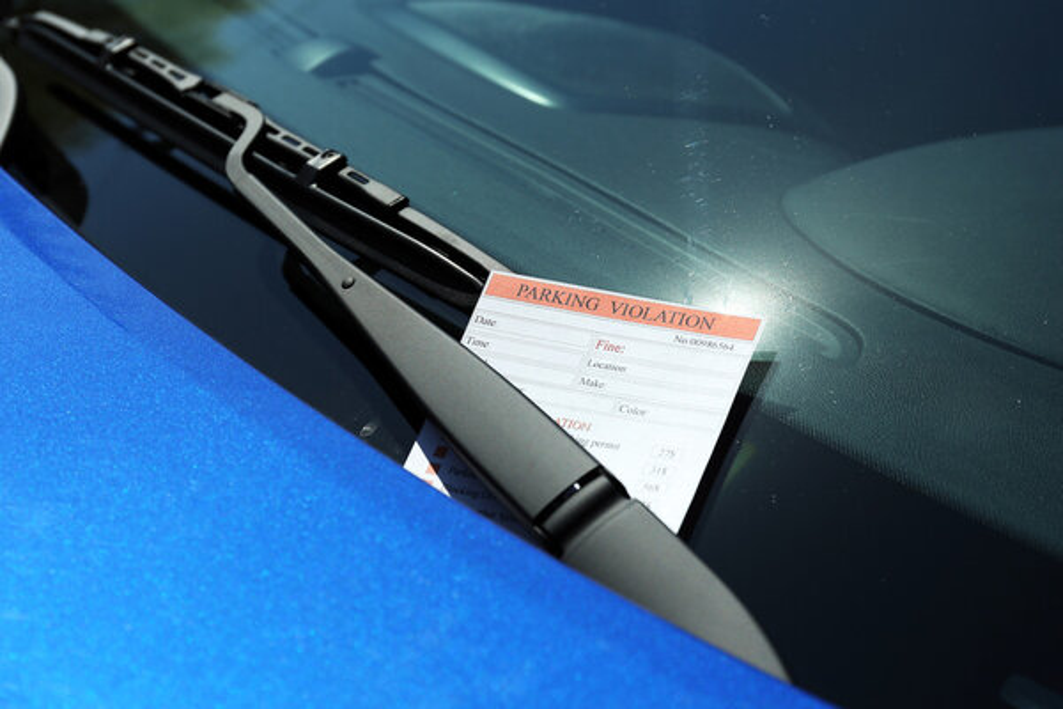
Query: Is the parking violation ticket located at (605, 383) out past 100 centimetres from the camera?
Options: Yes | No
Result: No
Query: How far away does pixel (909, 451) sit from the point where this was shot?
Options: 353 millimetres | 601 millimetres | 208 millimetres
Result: 601 millimetres
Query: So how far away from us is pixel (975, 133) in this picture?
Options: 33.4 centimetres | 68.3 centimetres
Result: 68.3 centimetres
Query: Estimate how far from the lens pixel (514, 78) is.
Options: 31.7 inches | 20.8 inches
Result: 31.7 inches
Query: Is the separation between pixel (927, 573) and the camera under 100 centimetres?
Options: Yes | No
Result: Yes
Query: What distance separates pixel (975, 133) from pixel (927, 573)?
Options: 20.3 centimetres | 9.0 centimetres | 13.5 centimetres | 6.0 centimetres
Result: 20.3 centimetres
